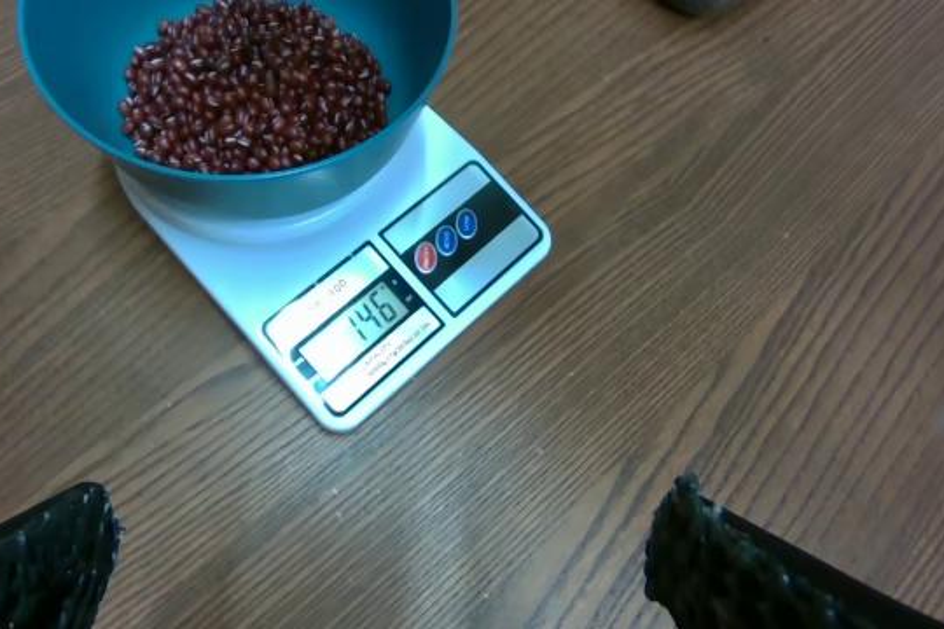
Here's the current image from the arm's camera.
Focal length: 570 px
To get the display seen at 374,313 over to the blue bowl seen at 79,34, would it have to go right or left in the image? left
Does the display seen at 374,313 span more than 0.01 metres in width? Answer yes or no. yes
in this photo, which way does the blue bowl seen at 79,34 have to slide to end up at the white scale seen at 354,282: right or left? right
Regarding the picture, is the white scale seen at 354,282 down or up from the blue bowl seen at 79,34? down
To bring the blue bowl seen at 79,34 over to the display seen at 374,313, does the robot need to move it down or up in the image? down
